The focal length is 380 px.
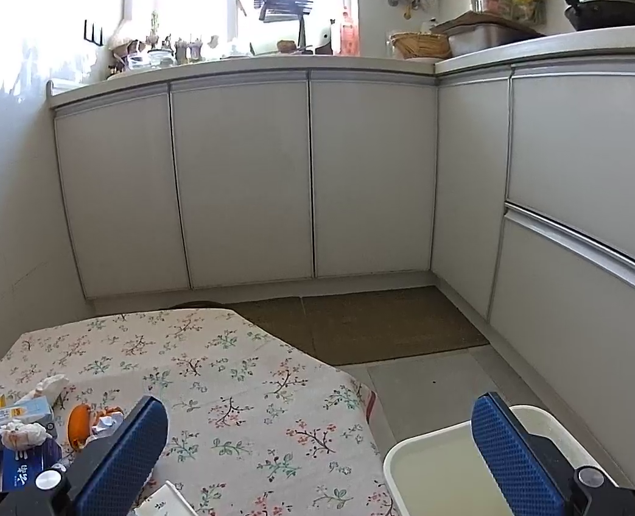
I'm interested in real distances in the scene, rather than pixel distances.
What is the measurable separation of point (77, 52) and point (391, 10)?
1319 millimetres

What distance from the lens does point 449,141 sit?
40.94 inches

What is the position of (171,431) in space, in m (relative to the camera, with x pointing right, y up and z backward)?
(-0.166, -0.192, -0.368)

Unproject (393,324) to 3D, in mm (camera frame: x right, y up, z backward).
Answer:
(226, -195, -1086)

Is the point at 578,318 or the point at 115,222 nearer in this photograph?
the point at 578,318

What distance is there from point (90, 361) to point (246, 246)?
0.707m

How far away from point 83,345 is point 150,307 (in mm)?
700

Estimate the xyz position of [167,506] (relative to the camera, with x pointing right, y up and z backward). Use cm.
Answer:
(-12.4, -19.8, -23.8)

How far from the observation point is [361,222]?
1.172m

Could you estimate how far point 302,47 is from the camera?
1.314m

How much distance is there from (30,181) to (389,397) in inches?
43.50

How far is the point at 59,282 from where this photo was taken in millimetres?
955

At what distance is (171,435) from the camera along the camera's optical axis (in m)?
0.362

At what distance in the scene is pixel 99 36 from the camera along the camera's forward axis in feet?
3.785

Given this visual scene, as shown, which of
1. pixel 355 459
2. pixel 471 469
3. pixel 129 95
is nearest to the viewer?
pixel 355 459

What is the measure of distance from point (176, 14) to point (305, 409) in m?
1.780

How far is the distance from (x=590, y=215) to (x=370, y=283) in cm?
81.5

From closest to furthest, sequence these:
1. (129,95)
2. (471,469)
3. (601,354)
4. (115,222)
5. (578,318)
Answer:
(471,469)
(601,354)
(578,318)
(129,95)
(115,222)

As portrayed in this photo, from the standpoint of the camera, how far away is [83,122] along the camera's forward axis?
0.932m

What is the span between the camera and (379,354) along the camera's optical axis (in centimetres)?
94.9

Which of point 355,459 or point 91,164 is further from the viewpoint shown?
point 91,164

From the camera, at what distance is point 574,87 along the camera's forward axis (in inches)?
20.00

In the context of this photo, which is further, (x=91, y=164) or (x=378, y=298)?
(x=378, y=298)
